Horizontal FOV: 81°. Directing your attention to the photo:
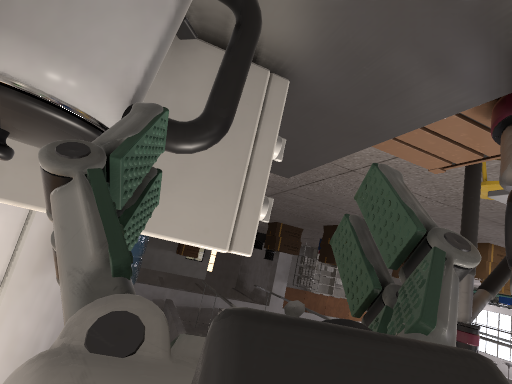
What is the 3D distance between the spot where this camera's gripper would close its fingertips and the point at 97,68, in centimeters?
12.7

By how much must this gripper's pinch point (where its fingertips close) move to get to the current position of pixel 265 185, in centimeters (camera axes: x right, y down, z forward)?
(1.1, -0.9, 25.9)

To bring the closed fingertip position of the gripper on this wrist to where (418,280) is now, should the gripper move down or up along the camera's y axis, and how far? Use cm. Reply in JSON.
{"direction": "down", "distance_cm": 2.4}

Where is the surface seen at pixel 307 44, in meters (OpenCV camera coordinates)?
(0.064, -0.184, 0.376)

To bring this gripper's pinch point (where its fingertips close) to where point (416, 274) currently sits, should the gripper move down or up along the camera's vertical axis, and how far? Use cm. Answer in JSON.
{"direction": "down", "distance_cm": 2.3}

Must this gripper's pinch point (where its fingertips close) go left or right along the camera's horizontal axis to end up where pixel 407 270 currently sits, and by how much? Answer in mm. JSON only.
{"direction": "right", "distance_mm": 50}

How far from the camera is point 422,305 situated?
0.07 metres

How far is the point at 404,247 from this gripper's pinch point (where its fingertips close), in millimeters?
62

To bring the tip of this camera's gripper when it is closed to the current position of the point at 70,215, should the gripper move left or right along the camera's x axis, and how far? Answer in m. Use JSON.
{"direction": "left", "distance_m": 0.044}

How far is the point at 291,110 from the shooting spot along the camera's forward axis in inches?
21.37

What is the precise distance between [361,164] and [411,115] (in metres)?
2.78

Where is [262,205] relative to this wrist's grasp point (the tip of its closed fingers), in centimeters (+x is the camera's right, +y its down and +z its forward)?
(0.7, 1.7, 25.5)

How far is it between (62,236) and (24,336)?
1335mm

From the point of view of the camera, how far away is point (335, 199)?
4.76 meters

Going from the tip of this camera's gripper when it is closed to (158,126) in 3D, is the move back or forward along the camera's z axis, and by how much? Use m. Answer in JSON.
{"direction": "back", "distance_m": 0.020}

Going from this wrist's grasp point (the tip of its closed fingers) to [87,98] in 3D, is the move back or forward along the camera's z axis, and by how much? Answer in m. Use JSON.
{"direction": "forward", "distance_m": 0.041}

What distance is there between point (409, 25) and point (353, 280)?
1.012 ft

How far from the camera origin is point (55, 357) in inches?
1.59

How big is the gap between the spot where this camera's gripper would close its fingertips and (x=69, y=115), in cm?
12.0

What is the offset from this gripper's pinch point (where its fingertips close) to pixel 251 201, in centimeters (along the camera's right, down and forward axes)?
(-0.7, 1.1, 24.9)
